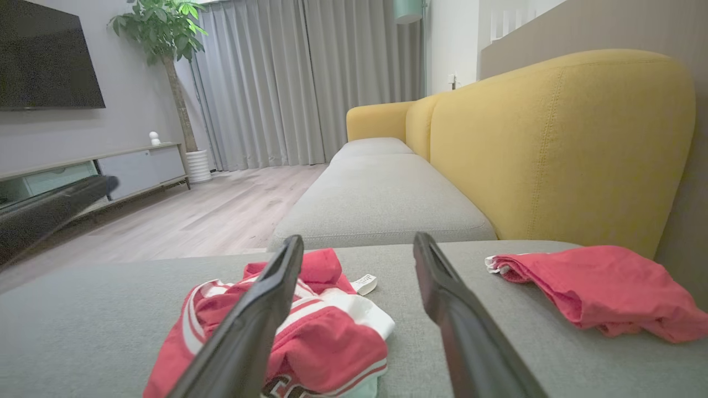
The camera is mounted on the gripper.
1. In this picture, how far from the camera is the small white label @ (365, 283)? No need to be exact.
33 cm
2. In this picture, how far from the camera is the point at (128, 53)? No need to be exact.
255 cm
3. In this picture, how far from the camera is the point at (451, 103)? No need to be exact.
114 cm
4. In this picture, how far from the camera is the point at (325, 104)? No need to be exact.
350 cm
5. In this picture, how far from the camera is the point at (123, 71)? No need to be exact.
249 cm
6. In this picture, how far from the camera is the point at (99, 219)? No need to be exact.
215 cm
